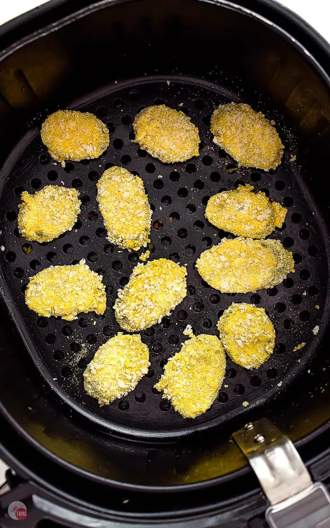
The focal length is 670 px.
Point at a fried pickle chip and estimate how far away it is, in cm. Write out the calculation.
Location: (244, 264)
Endpoints: (197, 268), (293, 261)
Span in pixels = sqrt((293 - 197)^2 + (268 - 261)^2) = 96 px
Physical span: about 6.0 cm
Depth = focal length * physical span / span in pixels = 670 * 6.0 / 96 = 41.9 cm
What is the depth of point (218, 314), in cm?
42.3
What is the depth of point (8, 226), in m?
0.420
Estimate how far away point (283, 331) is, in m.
0.423
